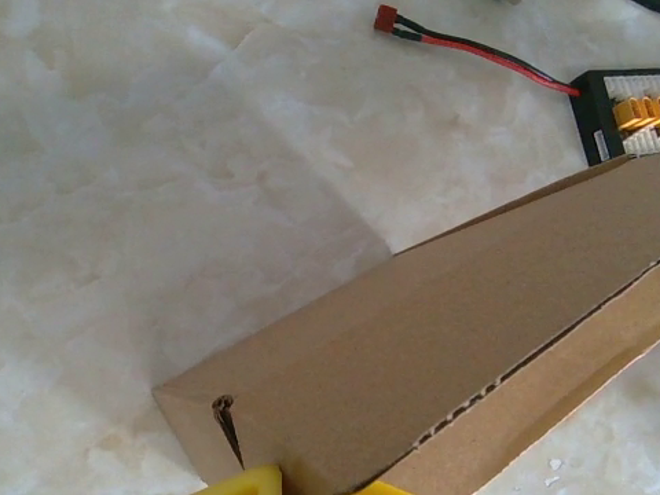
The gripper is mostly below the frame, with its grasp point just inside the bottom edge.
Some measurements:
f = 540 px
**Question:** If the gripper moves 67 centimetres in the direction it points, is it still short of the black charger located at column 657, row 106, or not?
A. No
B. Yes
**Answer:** A

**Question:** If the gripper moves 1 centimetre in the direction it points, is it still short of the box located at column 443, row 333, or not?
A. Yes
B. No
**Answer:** A

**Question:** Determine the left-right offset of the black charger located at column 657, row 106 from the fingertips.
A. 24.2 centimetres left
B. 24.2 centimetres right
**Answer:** B

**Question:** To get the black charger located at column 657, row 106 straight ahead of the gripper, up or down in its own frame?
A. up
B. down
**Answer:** A

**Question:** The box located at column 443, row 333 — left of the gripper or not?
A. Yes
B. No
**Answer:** B

